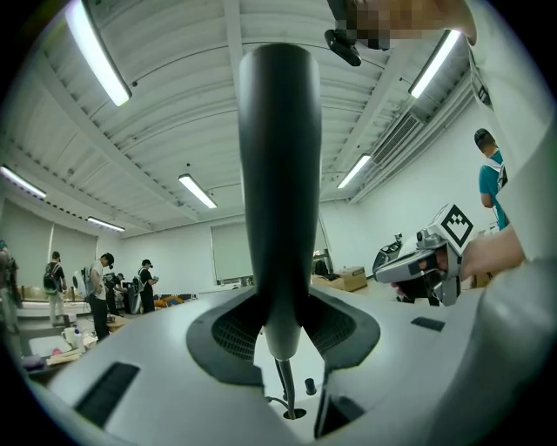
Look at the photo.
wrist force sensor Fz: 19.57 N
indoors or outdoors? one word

Indoors

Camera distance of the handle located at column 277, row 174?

0.04m

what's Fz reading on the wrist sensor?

The wrist force sensor reads 19.57 N on Fz.

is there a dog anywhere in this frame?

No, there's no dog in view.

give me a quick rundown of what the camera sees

A fisheye view of a large white room with a beamed ceiling and long strip lights. A dark cylindrical post stands in the middle foreground on a pale surface, and a device with a black-and-white square marker is on the right. Several people stand in the background, mostly on the left, with a cardboard box further back.

